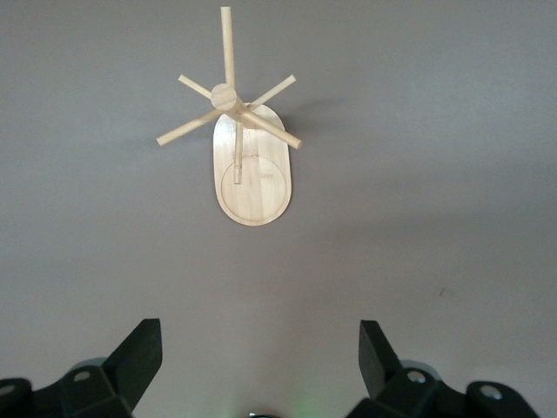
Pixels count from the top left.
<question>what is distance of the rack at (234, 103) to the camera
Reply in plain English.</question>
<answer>Roughly 12.4 in.</answer>
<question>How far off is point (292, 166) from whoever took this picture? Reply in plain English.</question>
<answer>Around 24.2 in.</answer>
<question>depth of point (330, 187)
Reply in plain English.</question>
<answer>Point (330, 187) sits about 24.5 in away.</answer>
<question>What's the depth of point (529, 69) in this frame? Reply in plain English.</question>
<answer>It's roughly 23.1 in from the lens.</answer>
